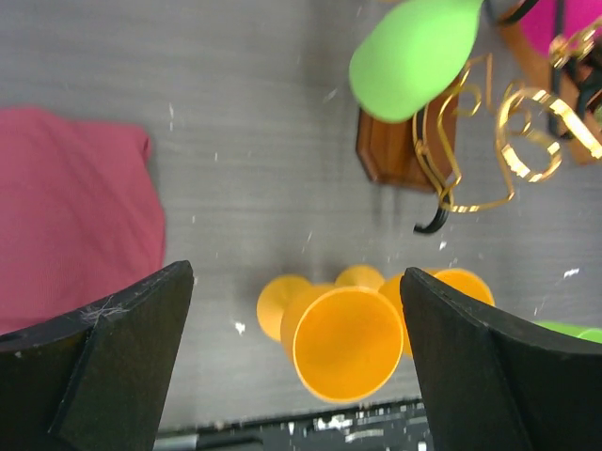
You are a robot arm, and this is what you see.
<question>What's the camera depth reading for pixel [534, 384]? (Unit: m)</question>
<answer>0.064 m</answer>
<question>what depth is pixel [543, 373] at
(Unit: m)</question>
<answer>0.062 m</answer>
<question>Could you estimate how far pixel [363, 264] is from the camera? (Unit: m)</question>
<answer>0.451 m</answer>
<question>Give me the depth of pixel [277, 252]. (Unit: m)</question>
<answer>0.420 m</answer>
